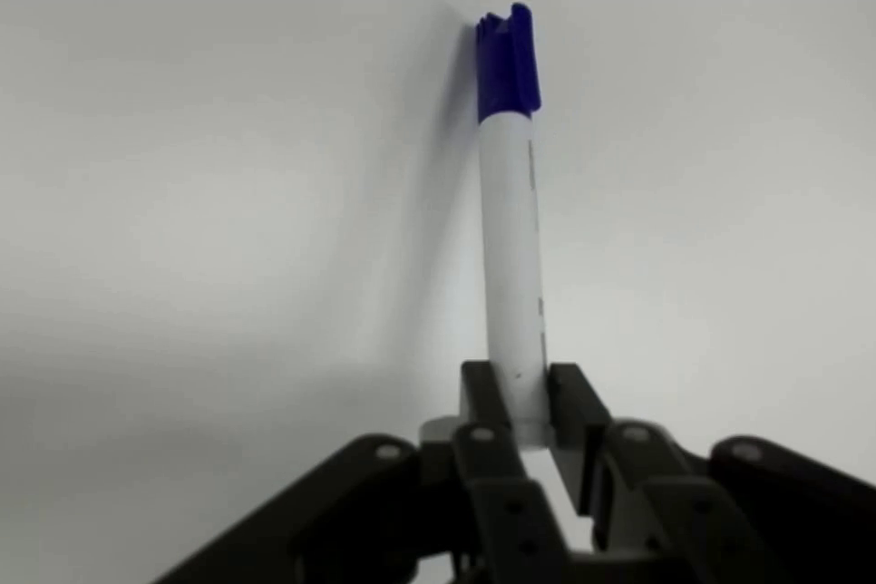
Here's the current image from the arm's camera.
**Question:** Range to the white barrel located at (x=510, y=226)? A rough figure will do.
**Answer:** 7in

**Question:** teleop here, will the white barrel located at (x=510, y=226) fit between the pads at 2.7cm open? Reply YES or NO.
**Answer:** YES

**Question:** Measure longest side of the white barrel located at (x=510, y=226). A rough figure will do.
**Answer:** 4in

